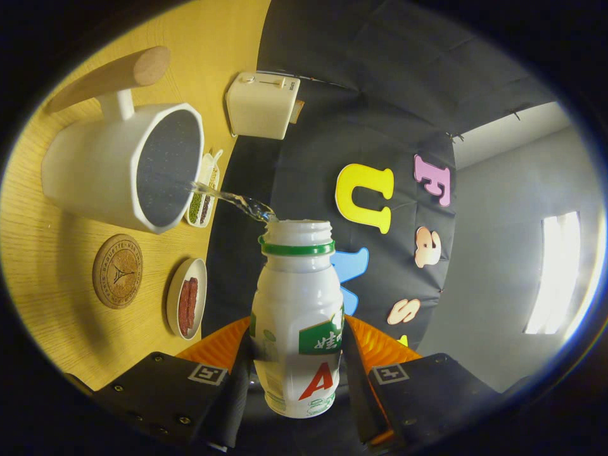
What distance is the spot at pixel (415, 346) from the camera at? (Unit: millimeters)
998 mm
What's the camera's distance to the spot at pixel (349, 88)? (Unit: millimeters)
1008 mm
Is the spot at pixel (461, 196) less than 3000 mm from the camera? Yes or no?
yes
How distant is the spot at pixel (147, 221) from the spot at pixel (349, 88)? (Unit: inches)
56.1 in
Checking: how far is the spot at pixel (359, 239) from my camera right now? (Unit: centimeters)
92.1 cm
